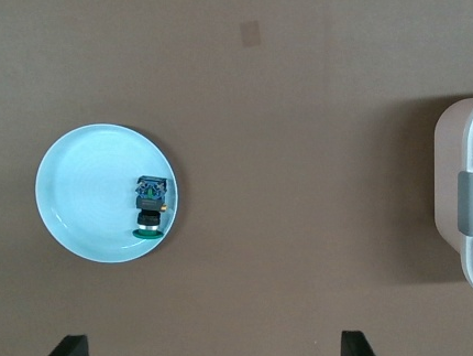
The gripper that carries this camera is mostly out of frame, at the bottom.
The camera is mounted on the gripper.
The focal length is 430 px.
tool-frame planar TCP move to the blue plate at (90, 171) - 19.3cm left / 3.7cm up
the blue plate at (90, 171) depth estimate - 56.2cm
